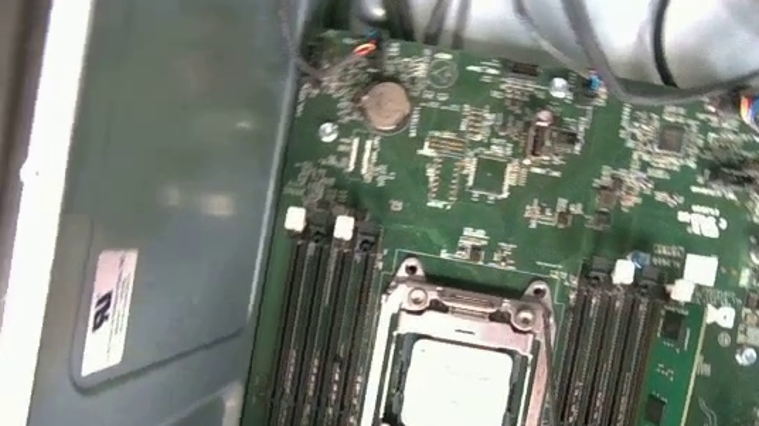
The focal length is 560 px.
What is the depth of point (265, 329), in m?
0.25
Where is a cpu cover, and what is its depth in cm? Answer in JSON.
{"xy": [540, 372], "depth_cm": 24.2}
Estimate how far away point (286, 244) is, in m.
0.25
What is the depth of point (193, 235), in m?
0.18
